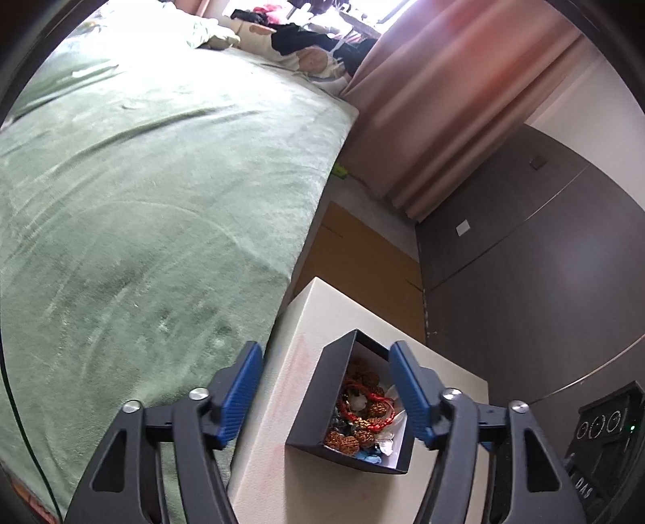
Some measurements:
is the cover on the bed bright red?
No, it's pale green.
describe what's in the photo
A two-jawed gripper with blue pads is over an open dark box of beaded items on a white surface, beside a bed with a pale green cover and a pink curtain.
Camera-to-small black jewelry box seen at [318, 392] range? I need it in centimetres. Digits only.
20.6
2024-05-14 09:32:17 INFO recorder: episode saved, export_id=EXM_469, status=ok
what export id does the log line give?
The export id is EXM_469.
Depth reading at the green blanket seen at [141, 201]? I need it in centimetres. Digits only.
22.5
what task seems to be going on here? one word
Grasping
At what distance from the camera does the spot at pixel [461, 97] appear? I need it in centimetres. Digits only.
94.4
